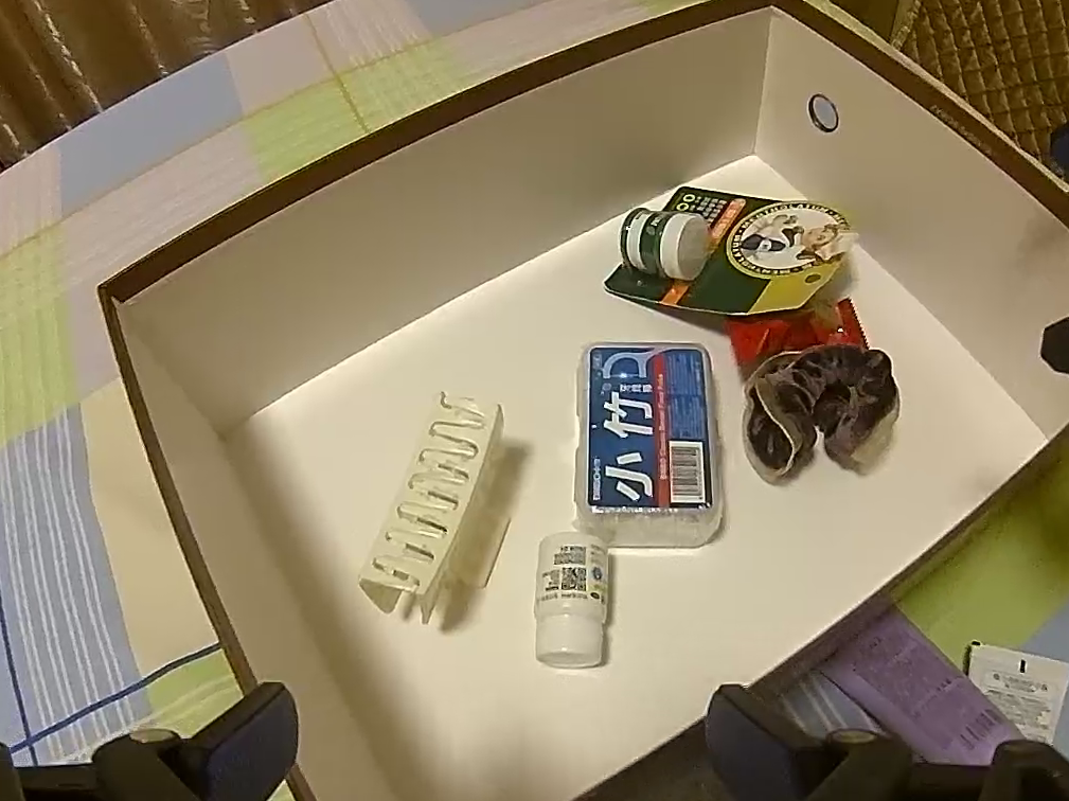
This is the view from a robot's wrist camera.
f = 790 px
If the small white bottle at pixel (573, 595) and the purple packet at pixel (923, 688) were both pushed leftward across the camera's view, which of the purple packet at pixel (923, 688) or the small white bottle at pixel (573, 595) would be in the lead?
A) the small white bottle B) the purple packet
A) the small white bottle
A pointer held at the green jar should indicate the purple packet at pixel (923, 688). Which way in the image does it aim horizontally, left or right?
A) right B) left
A) right
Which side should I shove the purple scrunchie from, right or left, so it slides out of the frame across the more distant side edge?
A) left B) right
B) right
